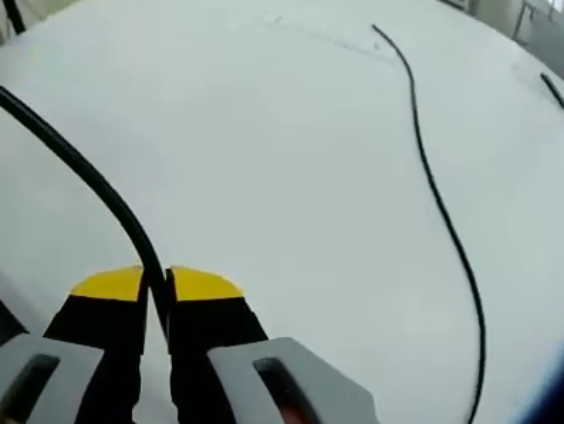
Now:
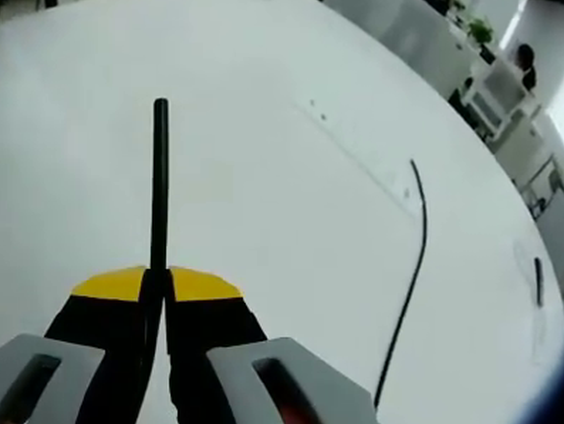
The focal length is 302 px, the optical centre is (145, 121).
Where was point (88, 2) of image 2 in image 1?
[53, 17]
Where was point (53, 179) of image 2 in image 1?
[77, 127]
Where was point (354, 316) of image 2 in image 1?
[380, 138]
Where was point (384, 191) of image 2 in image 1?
[356, 50]
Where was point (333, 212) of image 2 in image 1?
[317, 74]
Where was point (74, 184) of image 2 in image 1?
[96, 123]
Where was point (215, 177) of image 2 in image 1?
[206, 80]
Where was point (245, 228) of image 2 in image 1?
[246, 103]
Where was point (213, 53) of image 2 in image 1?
[171, 11]
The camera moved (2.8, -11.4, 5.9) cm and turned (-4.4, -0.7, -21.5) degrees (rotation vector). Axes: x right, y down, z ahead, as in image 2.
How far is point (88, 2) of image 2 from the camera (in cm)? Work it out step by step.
In image 1: (53, 17)
Lens distortion: too large to triangulate
Depth by eye: about 61.3 cm
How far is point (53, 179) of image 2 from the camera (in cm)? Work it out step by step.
In image 1: (77, 127)
Lens distortion: small
With the camera's turn undone = (77, 127) rotated by (4.4, 0.7, 21.5) degrees = (87, 80)
Parallax in y = 80 - 179 = -99 px
Pixels from centre = 80 - 121 = -41 px
Depth = (focal length * move down - pixels from centre * move ahead) / parallax = (302 * (-11.4) - (-41) * 5.9) / (-99) = (-3442.8 - (-241.9)) / (-99) = -3200.9 / (-99) = 32.3 cm
